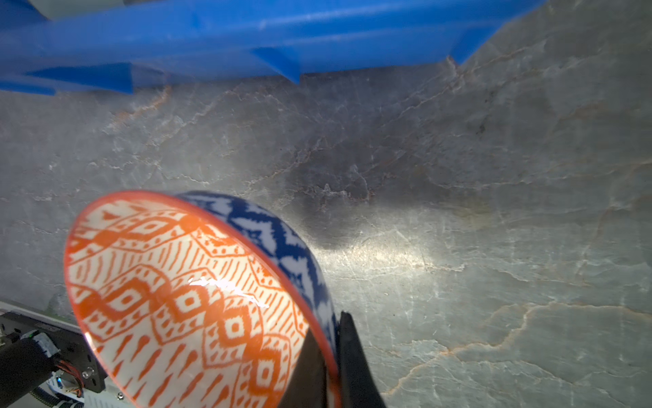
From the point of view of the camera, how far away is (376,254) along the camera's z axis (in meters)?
0.178

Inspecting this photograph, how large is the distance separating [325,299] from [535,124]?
0.513ft

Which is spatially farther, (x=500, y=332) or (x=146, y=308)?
(x=500, y=332)

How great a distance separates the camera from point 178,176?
214 mm

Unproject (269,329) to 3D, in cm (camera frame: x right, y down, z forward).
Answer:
(-3.4, 7.1, 13.0)

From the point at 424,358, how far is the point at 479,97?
0.185 meters

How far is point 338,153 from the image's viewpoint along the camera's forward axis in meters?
0.170

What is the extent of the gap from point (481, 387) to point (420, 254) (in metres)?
0.109

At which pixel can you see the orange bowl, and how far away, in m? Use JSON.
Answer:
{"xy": [183, 300], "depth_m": 0.127}

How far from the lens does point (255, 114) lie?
18.2cm

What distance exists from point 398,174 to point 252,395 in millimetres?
148

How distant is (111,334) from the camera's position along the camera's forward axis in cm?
10.7

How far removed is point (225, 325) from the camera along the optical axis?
0.133m

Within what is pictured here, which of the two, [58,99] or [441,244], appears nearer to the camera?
[441,244]

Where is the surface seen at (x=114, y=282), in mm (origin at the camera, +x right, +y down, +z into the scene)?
(-99, 37, 105)

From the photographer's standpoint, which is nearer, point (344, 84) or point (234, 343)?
point (234, 343)

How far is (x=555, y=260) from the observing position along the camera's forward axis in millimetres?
148

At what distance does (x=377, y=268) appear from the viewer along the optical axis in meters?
0.180
